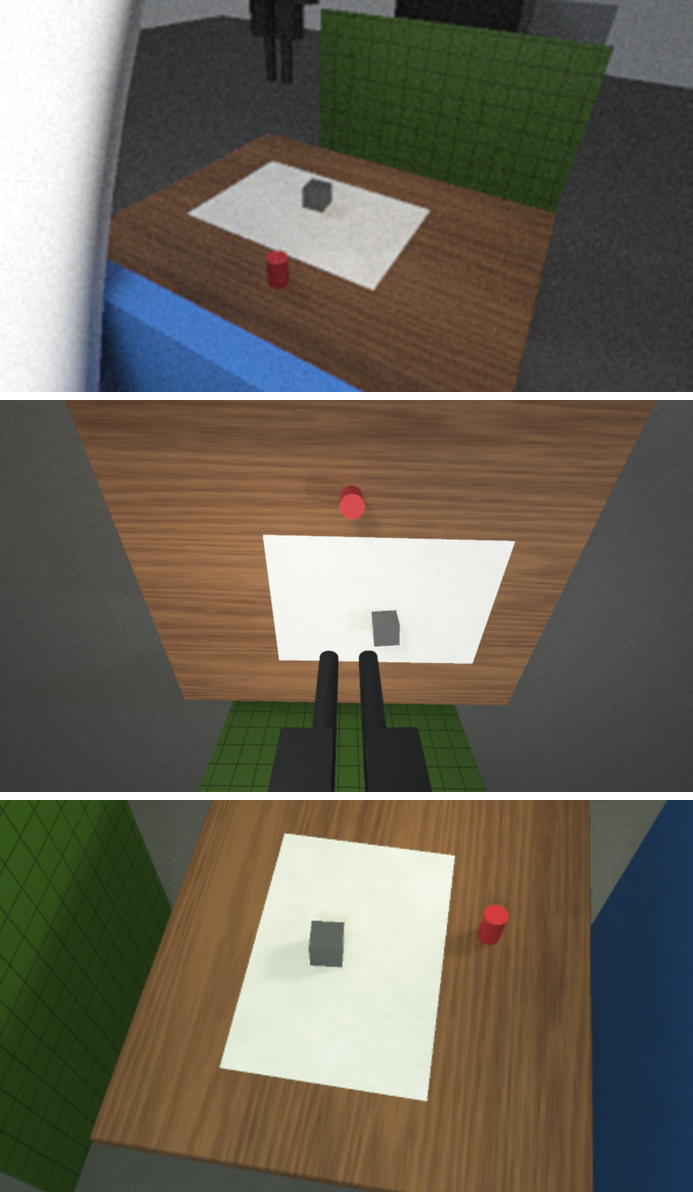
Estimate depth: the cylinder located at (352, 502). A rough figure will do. Roughly 38 cm from the viewpoint.
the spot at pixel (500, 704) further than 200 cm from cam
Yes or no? No.
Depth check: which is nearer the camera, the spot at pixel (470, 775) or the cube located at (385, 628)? Closer: the cube located at (385, 628)
